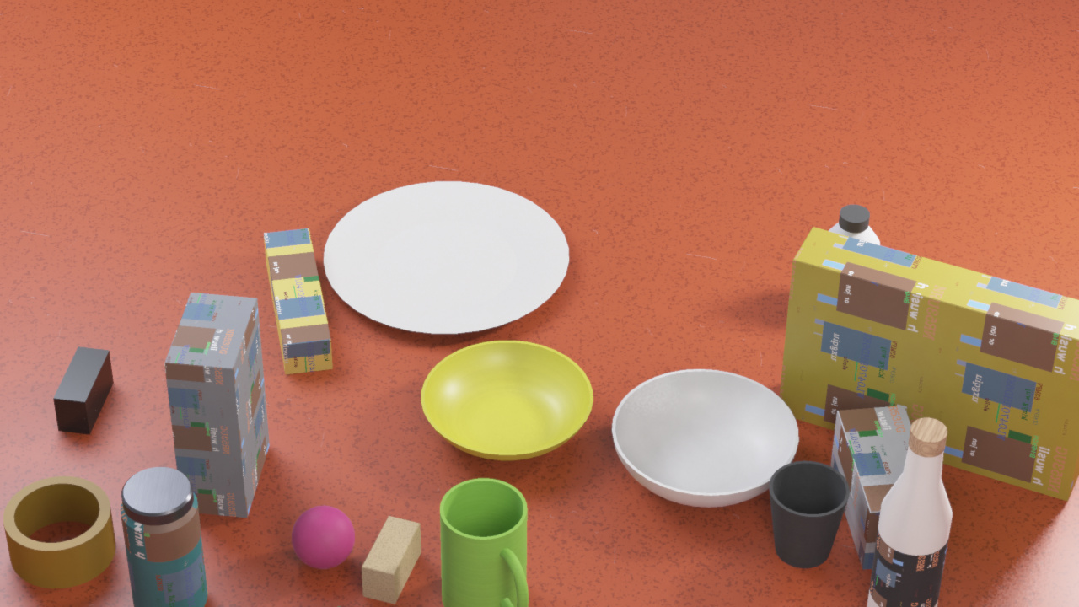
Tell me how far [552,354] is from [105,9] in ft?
2.807

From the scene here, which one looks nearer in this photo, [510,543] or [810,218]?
[510,543]

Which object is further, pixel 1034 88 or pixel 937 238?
pixel 1034 88

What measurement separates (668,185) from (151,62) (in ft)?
2.086

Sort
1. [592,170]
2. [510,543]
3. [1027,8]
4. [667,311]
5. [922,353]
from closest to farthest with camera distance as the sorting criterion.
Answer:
[510,543]
[922,353]
[667,311]
[592,170]
[1027,8]

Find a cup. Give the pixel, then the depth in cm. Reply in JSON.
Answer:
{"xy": [807, 511], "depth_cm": 219.7}

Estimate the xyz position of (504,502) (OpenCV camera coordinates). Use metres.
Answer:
(-0.031, 0.175, 2.111)

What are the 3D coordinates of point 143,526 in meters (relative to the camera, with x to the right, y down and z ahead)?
(-0.335, 0.189, 2.035)

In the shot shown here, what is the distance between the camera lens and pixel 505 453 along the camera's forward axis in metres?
2.231

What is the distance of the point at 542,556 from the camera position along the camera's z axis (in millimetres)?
2182

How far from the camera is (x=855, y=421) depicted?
2218 millimetres

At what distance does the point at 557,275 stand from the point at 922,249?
1.288 feet

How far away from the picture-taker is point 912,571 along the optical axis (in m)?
2.039

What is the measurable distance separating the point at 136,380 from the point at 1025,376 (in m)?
0.857

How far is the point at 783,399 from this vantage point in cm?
232.0

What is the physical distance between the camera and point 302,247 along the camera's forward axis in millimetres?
2465

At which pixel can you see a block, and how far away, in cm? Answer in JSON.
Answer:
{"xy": [83, 390], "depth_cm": 228.7}

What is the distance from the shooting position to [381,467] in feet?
7.449

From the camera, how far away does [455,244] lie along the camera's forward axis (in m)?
2.529
